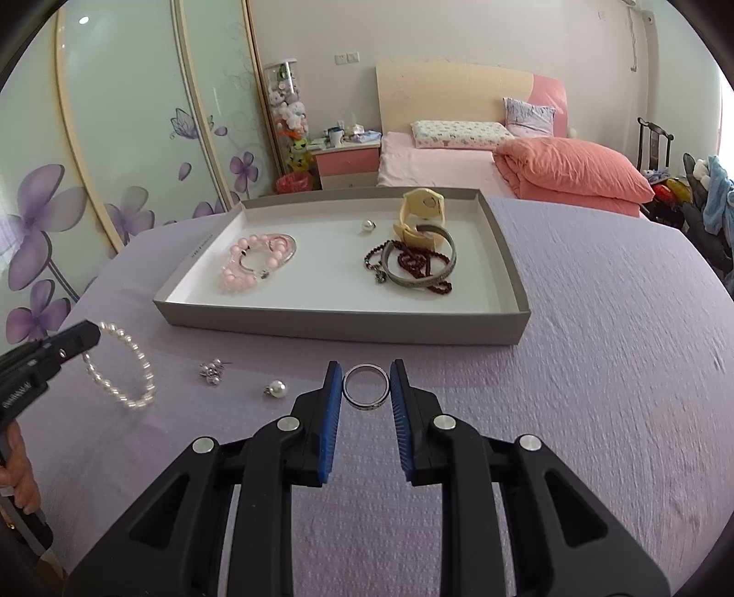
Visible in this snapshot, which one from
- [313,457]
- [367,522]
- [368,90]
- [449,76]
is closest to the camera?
[313,457]

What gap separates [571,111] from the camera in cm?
144.2

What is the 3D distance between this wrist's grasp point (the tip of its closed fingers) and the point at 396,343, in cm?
7.3

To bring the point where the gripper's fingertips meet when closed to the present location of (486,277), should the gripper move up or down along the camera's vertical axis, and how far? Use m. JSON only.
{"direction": "up", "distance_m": 0.055}

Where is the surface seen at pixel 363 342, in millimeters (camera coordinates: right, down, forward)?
(-2, 32, 204)

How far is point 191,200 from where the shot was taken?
1.18 metres

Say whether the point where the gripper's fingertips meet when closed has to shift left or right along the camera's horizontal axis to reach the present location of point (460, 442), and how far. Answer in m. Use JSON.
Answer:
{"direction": "right", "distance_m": 0.025}

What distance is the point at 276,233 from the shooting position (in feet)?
1.10

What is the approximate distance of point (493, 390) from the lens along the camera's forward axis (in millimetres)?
163

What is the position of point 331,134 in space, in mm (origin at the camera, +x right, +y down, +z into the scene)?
(-243, -1138, 1727)

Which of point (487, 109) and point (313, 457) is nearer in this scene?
point (313, 457)

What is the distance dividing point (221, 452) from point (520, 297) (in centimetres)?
19.5

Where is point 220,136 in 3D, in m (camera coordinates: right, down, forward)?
(-0.852, -0.942, 1.296)

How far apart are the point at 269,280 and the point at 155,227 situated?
1.11 metres

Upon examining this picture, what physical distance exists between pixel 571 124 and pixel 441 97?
45.32 inches

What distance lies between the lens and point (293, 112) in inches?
64.49

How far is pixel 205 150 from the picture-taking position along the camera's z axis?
1212 millimetres

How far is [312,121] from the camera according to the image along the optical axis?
72.12 inches

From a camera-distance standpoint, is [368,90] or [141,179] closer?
[141,179]

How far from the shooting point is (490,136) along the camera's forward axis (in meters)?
1.38

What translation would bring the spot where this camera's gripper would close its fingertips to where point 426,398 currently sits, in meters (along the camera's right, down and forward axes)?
(0.020, -0.001, -0.036)

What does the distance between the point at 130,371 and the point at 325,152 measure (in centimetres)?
183.6

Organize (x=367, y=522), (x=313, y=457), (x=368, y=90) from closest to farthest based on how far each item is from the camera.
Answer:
1. (x=313, y=457)
2. (x=367, y=522)
3. (x=368, y=90)

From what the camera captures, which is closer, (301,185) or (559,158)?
(559,158)

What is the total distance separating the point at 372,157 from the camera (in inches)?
67.09

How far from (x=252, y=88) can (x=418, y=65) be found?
1197 mm

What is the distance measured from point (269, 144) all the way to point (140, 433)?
2240 millimetres
